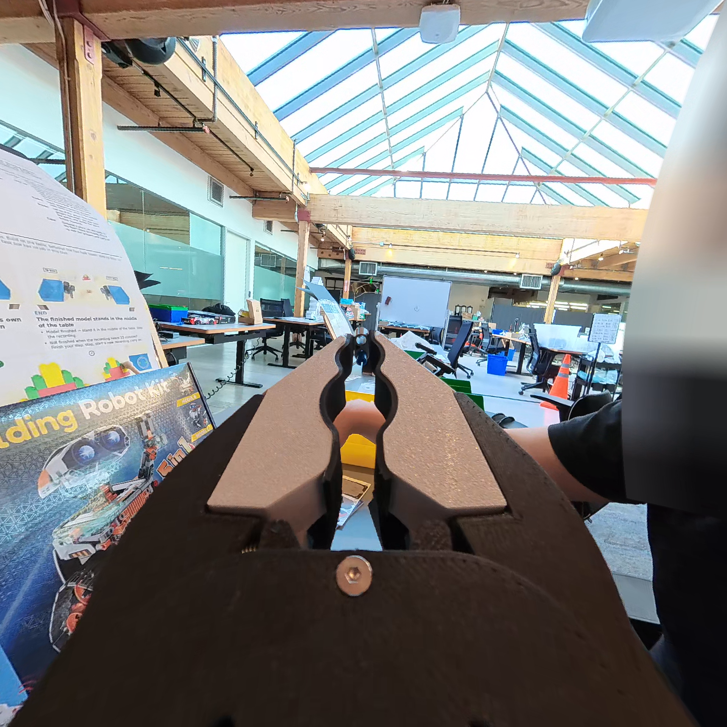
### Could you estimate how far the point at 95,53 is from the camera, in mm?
2345 mm

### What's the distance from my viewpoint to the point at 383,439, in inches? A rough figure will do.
3 in

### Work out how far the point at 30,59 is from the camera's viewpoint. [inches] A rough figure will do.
117 in

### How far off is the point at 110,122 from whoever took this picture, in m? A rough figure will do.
3.80 m

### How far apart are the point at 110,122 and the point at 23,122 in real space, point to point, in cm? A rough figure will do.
106 cm

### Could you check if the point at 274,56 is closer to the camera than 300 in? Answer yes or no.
yes

